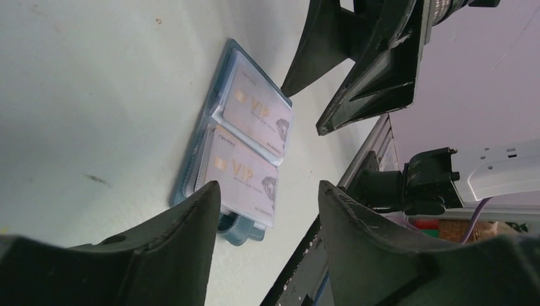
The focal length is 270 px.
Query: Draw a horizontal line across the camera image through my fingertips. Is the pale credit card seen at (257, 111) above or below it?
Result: In the camera image, the pale credit card seen at (257, 111) is above the fingertips.
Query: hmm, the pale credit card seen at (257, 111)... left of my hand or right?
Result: Should be left.
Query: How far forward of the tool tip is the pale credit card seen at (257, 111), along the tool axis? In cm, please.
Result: 10.8 centimeters more.
